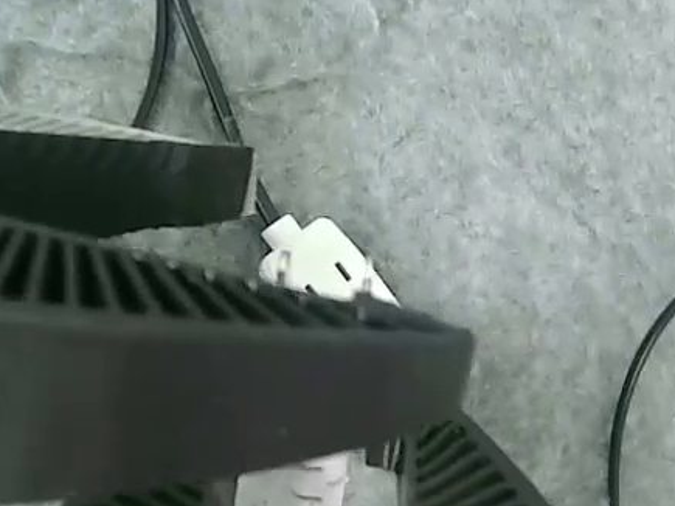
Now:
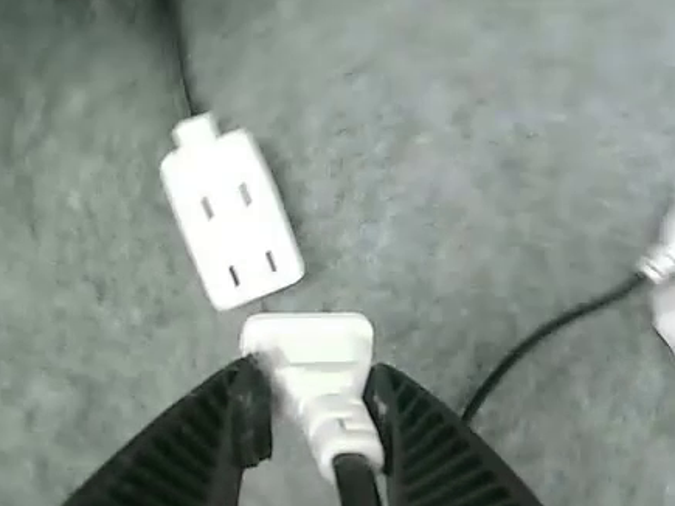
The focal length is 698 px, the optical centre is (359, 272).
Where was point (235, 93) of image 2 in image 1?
[306, 190]
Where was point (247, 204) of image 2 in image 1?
[347, 280]
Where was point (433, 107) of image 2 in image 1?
[483, 148]
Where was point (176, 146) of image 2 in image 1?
[269, 247]
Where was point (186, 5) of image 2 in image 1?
[243, 128]
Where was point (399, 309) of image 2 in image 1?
[514, 342]
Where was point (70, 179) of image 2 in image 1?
hidden
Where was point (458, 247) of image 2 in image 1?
[549, 267]
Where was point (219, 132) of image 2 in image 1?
[303, 225]
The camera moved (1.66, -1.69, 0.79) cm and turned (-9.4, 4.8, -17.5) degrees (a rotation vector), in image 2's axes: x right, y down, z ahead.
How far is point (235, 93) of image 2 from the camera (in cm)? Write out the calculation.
Same point in image 1: (306, 190)
Lens distortion: small
With the camera's turn undone = (306, 190) rotated by (9.4, -4.8, 17.5) degrees = (291, 49)
Parallax in x = 291 - 235 = 56 px
Pixels from centre = 291 - 359 = -68 px
Depth = (focal length * move right - pixels from centre * move ahead) / parallax = (698 * 1.66 - (-68) * 0.79) / 56 = (1158.68 - (-53.72)) / 56 = 1212.4 / 56 = 21.7 cm
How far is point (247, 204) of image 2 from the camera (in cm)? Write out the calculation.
Same point in image 1: (347, 280)
Lens distortion: small
With the camera's turn undone = (347, 280) rotated by (9.4, -4.8, 17.5) degrees = (304, 153)
Parallax in x = 304 - 247 = 57 px
Pixels from centre = 304 - 359 = -55 px
Depth = (focal length * move right - pixels from centre * move ahead) / parallax = (698 * 1.66 - (-55) * 0.79) / 57 = (1158.68 - (-43.45)) / 57 = 1202.13 / 57 = 21.1 cm
